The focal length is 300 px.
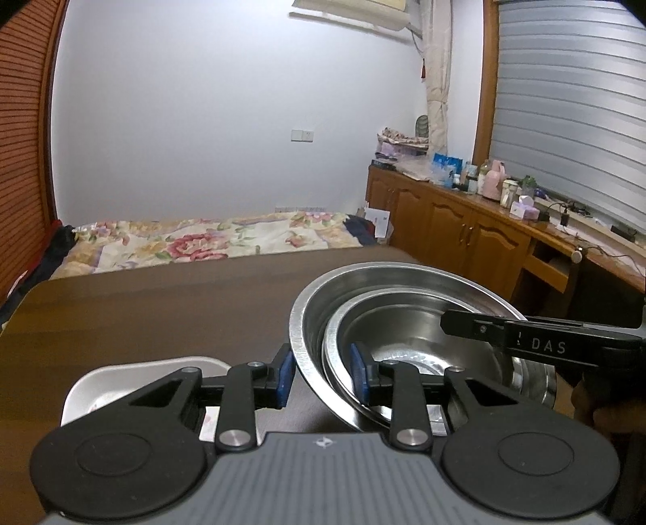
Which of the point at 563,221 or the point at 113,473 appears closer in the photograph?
the point at 113,473

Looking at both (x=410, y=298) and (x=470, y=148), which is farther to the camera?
(x=470, y=148)

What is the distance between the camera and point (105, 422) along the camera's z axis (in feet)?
0.18

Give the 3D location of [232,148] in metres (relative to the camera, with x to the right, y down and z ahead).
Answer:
(-0.670, -0.940, 1.925)

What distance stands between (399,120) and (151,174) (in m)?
2.01

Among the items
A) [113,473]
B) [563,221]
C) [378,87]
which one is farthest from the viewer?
[378,87]

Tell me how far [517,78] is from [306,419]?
218.3 cm

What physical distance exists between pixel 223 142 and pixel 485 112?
72.29 inches

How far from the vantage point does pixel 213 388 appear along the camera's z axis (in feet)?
0.30

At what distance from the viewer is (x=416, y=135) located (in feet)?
7.48

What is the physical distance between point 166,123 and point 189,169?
0.39 m

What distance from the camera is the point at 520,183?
4.573 feet

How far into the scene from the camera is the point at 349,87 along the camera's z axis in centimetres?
197.8

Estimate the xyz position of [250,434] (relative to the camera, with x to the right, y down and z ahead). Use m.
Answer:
(-0.018, 0.036, 0.062)

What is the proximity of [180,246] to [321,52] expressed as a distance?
1783mm

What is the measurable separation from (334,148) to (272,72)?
76.9cm

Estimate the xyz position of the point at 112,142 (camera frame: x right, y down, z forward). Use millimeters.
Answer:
(-1511, -970, 1544)

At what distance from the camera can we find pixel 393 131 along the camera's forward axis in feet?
7.07

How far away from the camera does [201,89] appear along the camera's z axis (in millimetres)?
1632

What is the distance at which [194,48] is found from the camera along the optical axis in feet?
4.76

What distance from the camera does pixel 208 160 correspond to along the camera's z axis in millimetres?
1895

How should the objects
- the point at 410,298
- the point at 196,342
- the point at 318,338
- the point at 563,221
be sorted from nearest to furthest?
1. the point at 318,338
2. the point at 410,298
3. the point at 196,342
4. the point at 563,221

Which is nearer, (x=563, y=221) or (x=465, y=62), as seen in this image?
(x=563, y=221)
